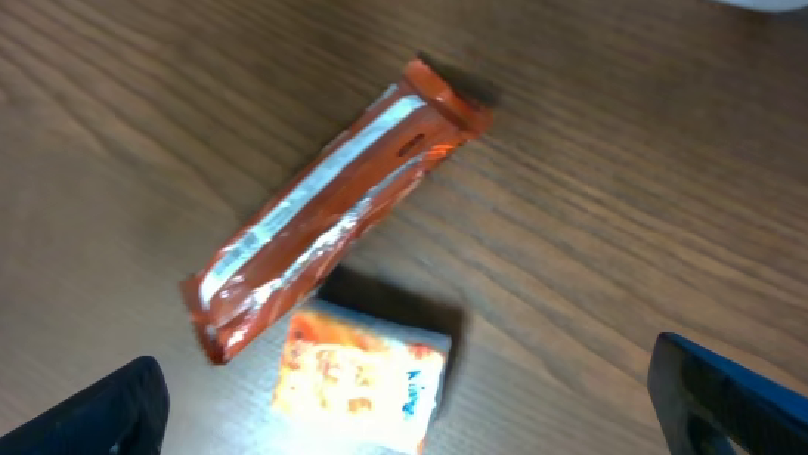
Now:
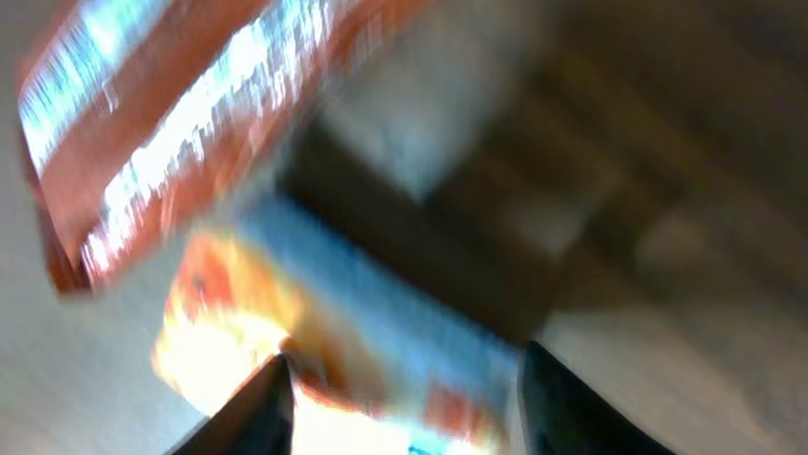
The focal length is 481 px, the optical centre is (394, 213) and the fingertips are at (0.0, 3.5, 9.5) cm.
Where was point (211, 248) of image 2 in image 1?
[301, 321]
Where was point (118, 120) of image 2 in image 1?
[262, 271]
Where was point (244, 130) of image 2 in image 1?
[317, 269]
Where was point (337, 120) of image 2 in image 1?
[349, 263]
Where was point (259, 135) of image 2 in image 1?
[322, 271]
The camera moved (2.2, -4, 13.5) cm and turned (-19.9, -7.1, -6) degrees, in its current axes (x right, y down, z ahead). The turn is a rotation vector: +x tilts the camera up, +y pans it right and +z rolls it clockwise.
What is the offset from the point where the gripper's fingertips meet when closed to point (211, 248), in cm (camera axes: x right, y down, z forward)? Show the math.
Same point in image 1: (301, 321)
Lens distortion: small
With the camera's turn undone = (301, 321) rotated by (19.9, 7.1, 6) degrees = (361, 145)
Shift in x = 361 − 211 = 150 px
Pixels from centre = 361 − 394 = -33 px
Depth = (focal length × move right − pixels from centre × move ahead) / shift = (481 × 2.2 − (-33) × 13.5) / 150 = (1058.2 − (-445.5)) / 150 = 1503.7 / 150 = 10.0 cm
Right of the camera = (x − centre x) × depth / focal length = (211 − 394) × 10.0 / 481 = -3.8 cm
Down from the camera = (y − centre y) × depth / focal length = (248 − 213) × 10.0 / 481 = 0.7 cm
Offset = (right, down, depth) − fingertips = (-3.8, 0.7, 10.0) − (0.0, 3.5, 9.5) = (-3.8, -2.8, 0.5) cm
If I closed now, would that point be between the fingertips? no
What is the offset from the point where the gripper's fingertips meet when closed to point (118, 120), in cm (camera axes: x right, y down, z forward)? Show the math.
Same point in image 1: (262, 271)
Lens distortion: small
With the camera's turn undone = (262, 271) rotated by (19.9, 7.1, 6) degrees = (326, 91)
Shift in x = 326 − 118 = 208 px
Pixels from centre = 326 − 394 = -68 px
Depth = (focal length × move right − pixels from centre × move ahead) / shift = (481 × 2.2 − (-68) × 13.5) / 208 = (1058.2 − (-918)) / 208 = 1976.2 / 208 = 9.5 cm
Right of the camera = (x − centre x) × depth / focal length = (118 − 394) × 9.5 / 481 = -5.5 cm
Down from the camera = (y − centre y) × depth / focal length = (120 − 213) × 9.5 / 481 = -1.8 cm
Offset = (right, down, depth) − fingertips = (-5.5, -1.8, 9.5) − (0.0, 3.5, 9.5) = (-5.5, -5.3, 0.0) cm
If I closed now, would that point be between the fingertips? no
